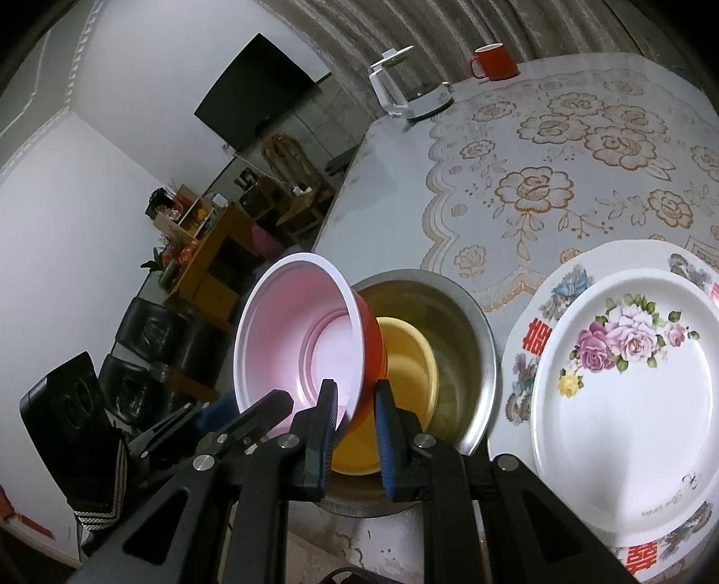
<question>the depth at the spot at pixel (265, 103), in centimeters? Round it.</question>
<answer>159 centimeters</answer>
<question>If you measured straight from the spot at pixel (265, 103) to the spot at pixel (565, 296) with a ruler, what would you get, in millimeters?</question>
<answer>2313 millimeters</answer>
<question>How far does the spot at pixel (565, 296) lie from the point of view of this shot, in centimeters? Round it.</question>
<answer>13 centimeters</answer>
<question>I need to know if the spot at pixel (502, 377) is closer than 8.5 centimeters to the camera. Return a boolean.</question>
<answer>False</answer>
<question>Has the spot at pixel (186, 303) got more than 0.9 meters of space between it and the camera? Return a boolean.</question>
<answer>True</answer>
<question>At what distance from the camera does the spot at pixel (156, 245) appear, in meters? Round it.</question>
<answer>2.40 meters</answer>
